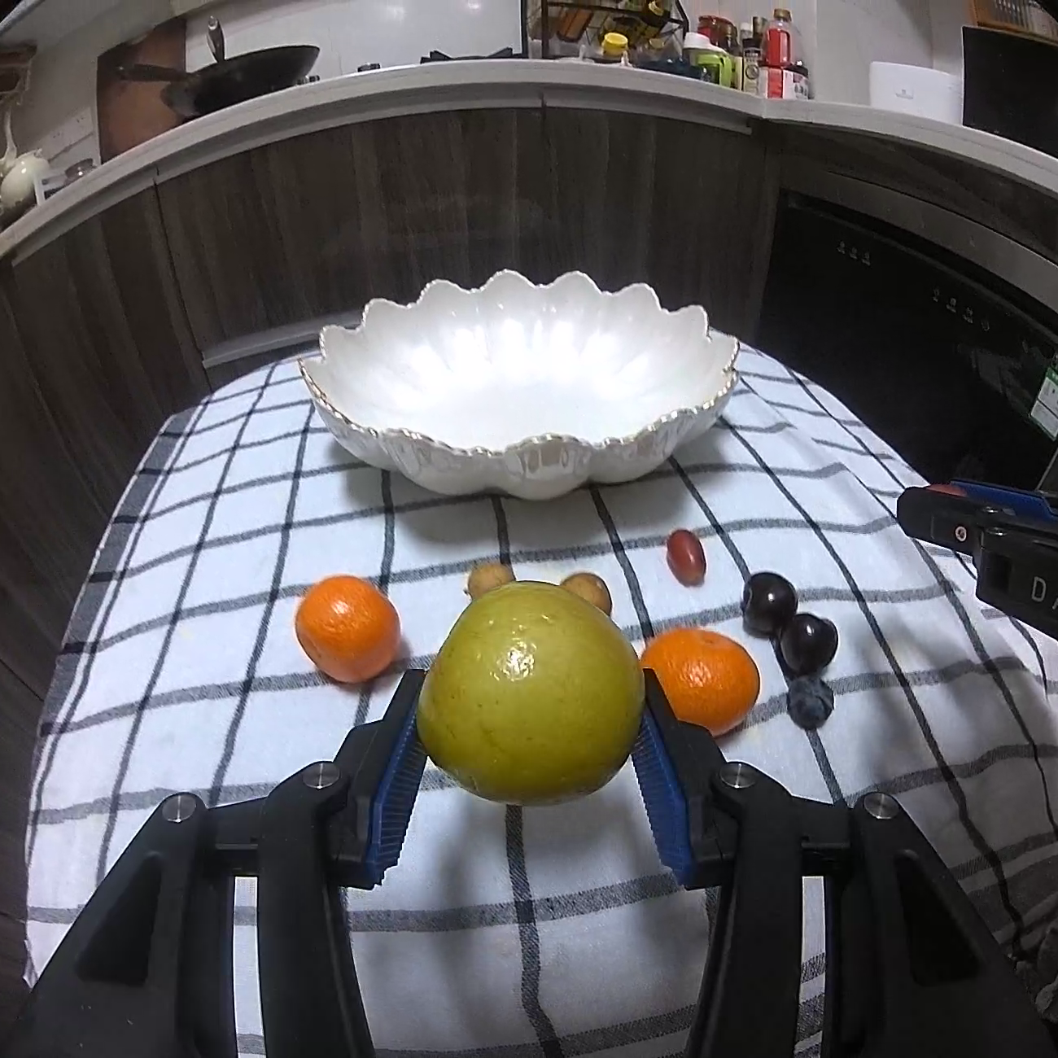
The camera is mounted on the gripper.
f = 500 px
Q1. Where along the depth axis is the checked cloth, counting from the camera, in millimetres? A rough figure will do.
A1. 129 mm

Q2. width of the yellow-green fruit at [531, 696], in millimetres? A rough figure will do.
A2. 40 mm

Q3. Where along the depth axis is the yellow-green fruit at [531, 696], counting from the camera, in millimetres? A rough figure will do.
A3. 82 mm

